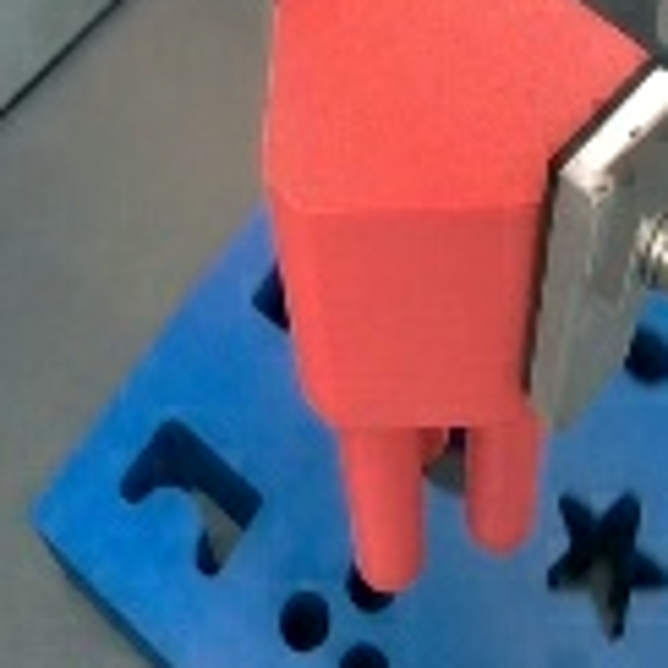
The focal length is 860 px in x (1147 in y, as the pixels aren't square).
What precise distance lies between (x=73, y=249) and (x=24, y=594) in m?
0.140

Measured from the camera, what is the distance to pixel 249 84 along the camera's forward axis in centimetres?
49.4

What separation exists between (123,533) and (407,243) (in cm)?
24.2

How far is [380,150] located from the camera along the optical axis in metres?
0.112

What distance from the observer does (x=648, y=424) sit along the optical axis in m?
0.333

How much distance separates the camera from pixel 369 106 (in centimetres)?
11.6

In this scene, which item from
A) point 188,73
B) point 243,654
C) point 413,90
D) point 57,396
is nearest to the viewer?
point 413,90

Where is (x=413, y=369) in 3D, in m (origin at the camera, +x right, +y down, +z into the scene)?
(0.012, 0.004, 0.129)

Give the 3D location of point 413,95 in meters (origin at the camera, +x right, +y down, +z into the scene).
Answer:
(0.011, -0.024, 0.117)

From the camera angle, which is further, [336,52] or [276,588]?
[276,588]

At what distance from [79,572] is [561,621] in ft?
0.586

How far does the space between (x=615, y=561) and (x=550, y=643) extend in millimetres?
66

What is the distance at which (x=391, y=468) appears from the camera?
0.518 ft

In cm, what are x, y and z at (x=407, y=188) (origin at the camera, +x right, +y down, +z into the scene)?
(1.0, -1.4, 10.9)

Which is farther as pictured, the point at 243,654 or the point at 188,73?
the point at 188,73

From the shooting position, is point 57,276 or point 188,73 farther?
point 188,73

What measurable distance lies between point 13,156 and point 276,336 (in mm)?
204

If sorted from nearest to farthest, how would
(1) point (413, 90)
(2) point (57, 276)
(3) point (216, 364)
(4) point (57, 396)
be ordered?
(1) point (413, 90)
(3) point (216, 364)
(4) point (57, 396)
(2) point (57, 276)

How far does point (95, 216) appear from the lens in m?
0.459

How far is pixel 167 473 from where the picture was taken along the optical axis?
0.365 m

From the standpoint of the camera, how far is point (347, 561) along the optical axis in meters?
0.316

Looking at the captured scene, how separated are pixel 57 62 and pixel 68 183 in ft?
0.233

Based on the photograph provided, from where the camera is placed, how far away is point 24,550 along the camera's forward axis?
0.381 metres
